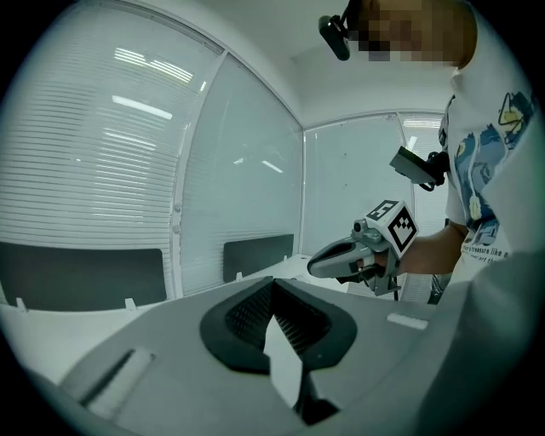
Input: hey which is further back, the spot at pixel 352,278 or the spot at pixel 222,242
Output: The spot at pixel 222,242
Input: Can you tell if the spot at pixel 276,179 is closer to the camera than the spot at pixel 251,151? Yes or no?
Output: No
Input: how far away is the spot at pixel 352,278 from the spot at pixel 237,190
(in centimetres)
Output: 44.6 cm
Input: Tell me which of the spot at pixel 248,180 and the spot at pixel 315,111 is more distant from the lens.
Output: The spot at pixel 315,111
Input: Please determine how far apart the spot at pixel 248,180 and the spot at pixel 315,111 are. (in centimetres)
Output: 79.2 cm
